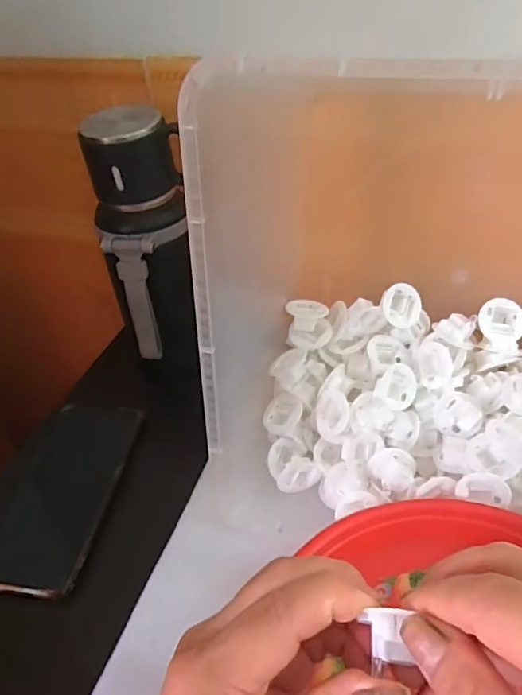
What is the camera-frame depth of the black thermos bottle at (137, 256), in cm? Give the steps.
Opposite edges: (134, 105), (158, 369)
Physical size parallel to the image plane ≈ 22.9 cm
Apparent size = sqrt((158 - 134)^2 + (369 - 105)^2) = 265 px
Focal length ≈ 530 px
Depth = focal length * physical size / apparent size = 530 * 22.9 / 265 = 45.8 cm
